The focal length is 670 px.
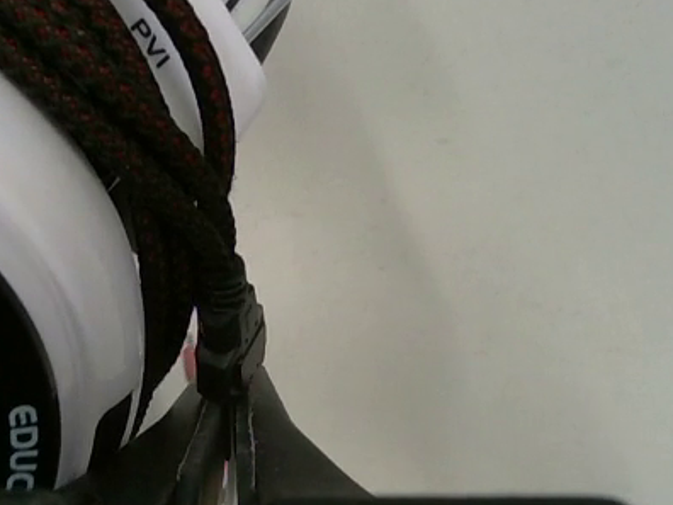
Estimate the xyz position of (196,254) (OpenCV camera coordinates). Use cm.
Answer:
(-2.3, 0.0, 10.9)

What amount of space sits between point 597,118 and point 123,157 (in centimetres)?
36.2

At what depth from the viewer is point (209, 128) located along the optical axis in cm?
11.1

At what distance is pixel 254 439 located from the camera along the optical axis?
9.6 cm

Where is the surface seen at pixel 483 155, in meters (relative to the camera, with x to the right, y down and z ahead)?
(0.081, -0.054, 0.389)

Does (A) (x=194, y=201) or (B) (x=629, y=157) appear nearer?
(A) (x=194, y=201)

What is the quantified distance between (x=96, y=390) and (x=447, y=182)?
0.311m

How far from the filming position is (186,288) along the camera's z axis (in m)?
0.112

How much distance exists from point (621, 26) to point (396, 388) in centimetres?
27.2

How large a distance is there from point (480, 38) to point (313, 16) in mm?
105

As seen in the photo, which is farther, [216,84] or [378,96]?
[378,96]

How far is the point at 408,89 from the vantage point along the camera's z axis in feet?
1.353

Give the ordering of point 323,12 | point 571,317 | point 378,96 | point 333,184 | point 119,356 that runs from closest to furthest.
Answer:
point 119,356, point 571,317, point 333,184, point 378,96, point 323,12

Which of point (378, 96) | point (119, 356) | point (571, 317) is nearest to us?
point (119, 356)

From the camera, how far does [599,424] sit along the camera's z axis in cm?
31.7

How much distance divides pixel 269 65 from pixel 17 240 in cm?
36.2

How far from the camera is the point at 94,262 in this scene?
88 mm

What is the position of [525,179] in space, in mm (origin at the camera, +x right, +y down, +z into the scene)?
(103, -39, 382)

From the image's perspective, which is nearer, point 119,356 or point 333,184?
point 119,356

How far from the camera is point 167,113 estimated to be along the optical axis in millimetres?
100

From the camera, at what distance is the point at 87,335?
87 millimetres

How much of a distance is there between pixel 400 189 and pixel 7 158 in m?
0.310

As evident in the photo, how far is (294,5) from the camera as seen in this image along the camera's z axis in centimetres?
44.5
